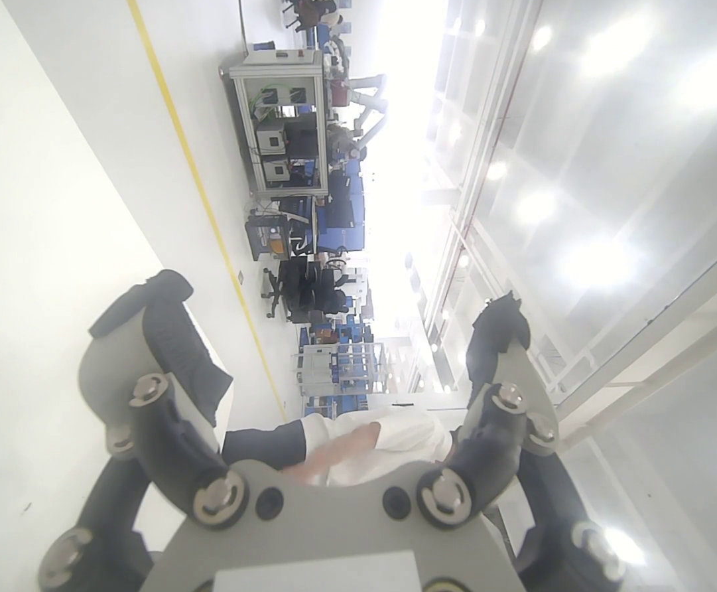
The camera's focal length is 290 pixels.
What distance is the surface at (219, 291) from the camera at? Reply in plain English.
Depth: 2.40 m.
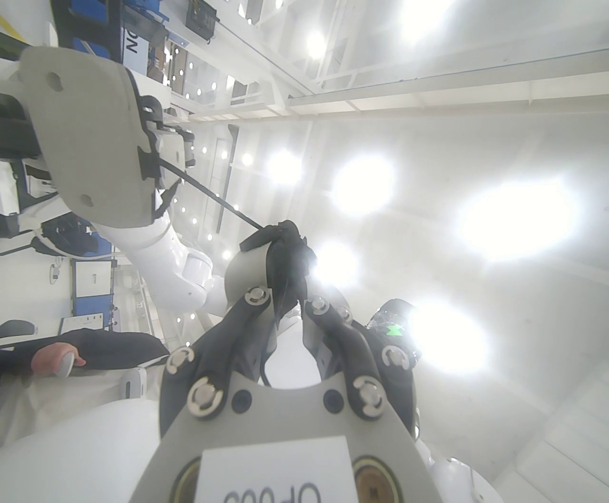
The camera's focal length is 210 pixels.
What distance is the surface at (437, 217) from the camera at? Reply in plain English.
Depth: 3.96 m.
